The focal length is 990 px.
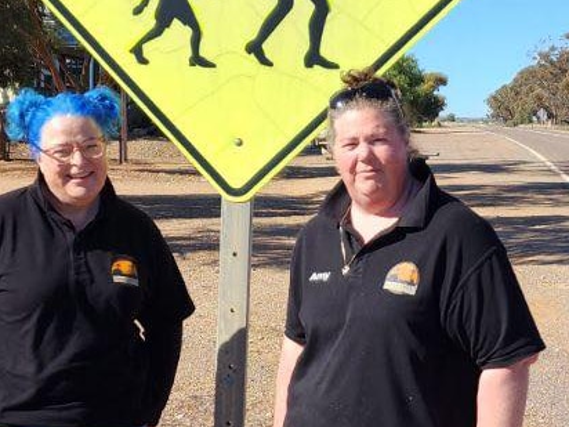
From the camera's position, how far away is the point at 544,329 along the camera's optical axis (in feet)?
26.5

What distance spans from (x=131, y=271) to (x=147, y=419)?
1.45 feet

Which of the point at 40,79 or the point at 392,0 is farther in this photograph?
the point at 40,79

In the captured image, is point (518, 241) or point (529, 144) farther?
point (529, 144)

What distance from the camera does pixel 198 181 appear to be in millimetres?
23633

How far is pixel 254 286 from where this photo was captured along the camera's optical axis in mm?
9803

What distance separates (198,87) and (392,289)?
28.9 inches

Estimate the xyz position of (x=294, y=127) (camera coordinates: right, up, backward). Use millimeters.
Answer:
(26, 215, -2483)

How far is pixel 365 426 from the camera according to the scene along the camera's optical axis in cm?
224

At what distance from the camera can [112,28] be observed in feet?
8.12

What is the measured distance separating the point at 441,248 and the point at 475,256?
0.08 meters

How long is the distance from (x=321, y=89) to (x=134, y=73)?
1.54 feet

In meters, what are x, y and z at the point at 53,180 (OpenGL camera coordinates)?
(-0.61, 0.09, -2.61)

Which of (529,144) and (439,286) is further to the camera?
(529,144)

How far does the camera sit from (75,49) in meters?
32.0

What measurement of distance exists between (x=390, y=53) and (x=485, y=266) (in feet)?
2.06

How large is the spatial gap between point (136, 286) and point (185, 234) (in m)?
11.4

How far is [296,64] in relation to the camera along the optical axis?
97.0 inches

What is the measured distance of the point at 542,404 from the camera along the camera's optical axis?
6.00 meters

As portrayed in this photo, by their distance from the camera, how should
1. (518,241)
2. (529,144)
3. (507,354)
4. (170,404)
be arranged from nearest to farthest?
(507,354) → (170,404) → (518,241) → (529,144)

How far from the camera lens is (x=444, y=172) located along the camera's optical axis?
27.5m

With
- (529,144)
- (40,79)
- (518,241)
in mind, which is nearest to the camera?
(518,241)

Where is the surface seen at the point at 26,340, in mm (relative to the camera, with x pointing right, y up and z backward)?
(-658, -325, -2538)
